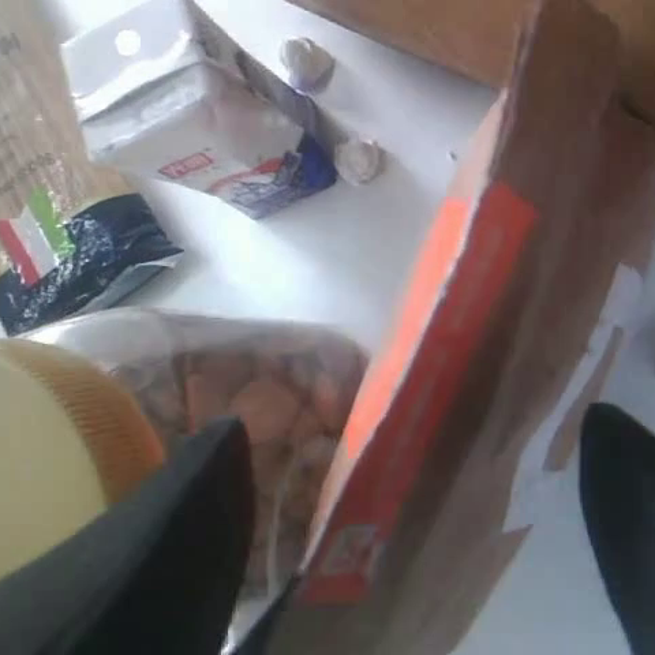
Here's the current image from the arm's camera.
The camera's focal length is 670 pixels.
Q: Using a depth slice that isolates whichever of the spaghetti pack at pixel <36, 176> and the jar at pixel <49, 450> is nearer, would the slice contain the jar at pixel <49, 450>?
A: yes
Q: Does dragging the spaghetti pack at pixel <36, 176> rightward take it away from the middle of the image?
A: no
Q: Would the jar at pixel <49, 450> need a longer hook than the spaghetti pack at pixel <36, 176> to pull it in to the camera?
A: no
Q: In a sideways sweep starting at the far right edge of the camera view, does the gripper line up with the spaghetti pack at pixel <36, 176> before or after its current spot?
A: after
